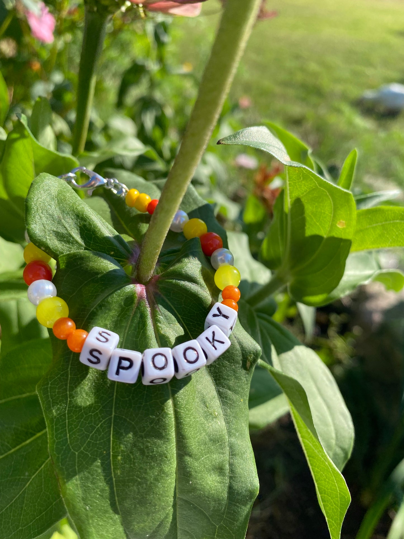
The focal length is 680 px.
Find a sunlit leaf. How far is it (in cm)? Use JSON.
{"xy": [304, 225], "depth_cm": 20.0}
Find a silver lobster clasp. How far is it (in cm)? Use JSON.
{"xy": [87, 185], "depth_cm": 18.4}
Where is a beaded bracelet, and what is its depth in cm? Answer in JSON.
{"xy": [107, 339], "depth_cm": 14.8}
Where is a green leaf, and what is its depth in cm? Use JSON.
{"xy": [291, 360], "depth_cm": 21.3}
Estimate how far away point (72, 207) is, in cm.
16.0
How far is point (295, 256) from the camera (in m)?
0.21
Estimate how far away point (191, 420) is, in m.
0.15
